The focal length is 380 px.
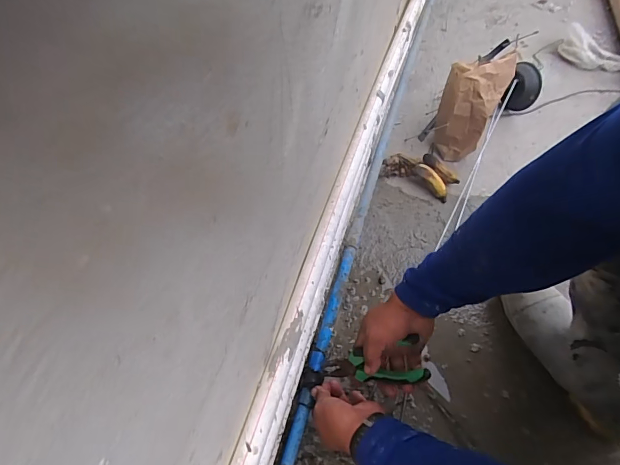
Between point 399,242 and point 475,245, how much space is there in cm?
38.2

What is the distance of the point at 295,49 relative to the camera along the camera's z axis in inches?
7.46

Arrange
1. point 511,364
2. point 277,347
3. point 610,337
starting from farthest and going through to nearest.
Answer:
point 511,364 → point 610,337 → point 277,347

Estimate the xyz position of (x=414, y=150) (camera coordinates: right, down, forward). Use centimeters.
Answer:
(26.3, -20.7, 96.1)

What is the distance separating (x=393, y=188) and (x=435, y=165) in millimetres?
114

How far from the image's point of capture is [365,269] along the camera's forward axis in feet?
2.575

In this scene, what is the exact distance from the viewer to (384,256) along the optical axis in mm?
804

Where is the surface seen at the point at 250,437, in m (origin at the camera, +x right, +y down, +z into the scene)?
(-0.058, 0.200, 0.375)

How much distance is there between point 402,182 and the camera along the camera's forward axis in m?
0.913

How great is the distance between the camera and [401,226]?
85.0 centimetres

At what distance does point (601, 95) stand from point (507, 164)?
38.4cm

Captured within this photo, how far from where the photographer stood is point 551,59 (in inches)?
47.45

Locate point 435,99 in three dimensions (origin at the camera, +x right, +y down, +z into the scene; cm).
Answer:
(36.0, -38.3, 109.6)

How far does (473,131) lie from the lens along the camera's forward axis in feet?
2.862

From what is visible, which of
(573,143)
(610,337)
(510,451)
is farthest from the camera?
(510,451)

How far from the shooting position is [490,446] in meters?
0.621

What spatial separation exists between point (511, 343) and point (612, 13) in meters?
1.372

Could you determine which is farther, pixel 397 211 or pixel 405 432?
pixel 397 211

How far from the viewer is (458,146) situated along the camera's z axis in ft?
3.030

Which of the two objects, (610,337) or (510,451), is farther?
(510,451)

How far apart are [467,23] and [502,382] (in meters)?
1.226

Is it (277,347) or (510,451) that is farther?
(510,451)

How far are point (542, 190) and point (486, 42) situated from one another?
1.144m
